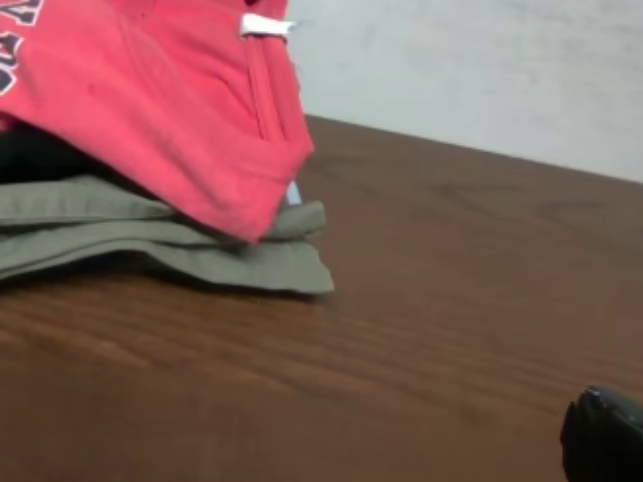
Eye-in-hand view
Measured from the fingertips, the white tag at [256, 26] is 11.6 in away.
